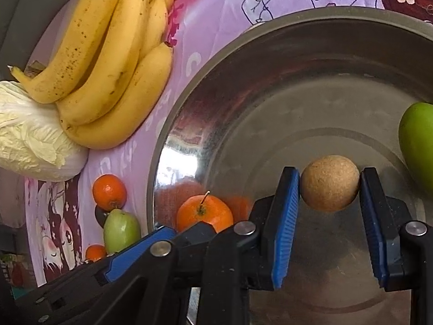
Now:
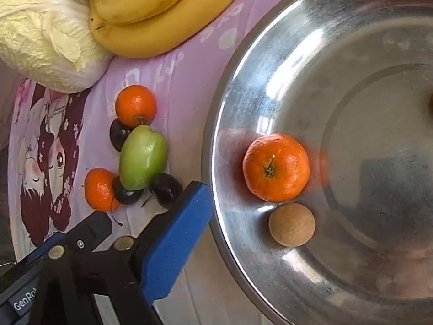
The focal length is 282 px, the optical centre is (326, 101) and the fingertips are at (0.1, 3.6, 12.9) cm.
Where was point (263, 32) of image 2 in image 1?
[173, 126]
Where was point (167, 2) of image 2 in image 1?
[109, 102]
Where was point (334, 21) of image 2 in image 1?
[231, 102]
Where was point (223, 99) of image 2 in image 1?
[154, 189]
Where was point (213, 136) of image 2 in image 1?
[152, 221]
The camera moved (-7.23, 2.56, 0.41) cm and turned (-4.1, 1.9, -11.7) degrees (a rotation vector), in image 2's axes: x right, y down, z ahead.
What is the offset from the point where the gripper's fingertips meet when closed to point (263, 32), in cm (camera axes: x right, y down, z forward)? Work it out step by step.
In image 1: (173, 126)
Lens distortion: too large to triangulate
Depth ≈ 15.9 cm
Right of the camera ≈ -3.7 cm
Down from the camera ≈ -4.0 cm
From the fingertips = (right, down, depth) - fingertips = (-3.7, -4.0, 15.9) - (0.1, 3.6, 12.9) = (-3.8, -7.6, 3.0) cm
Between the fingers? no
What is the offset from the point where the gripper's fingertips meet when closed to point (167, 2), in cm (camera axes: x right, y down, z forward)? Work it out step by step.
In image 1: (109, 102)
Lens distortion: too large to triangulate
Depth ≈ 18.8 cm
Right of the camera ≈ -12.6 cm
Down from the camera ≈ -7.9 cm
From the fingertips = (right, down, depth) - fingertips = (-12.6, -7.9, 18.8) - (0.1, 3.6, 12.9) = (-12.7, -11.5, 5.9) cm
Between the fingers? no
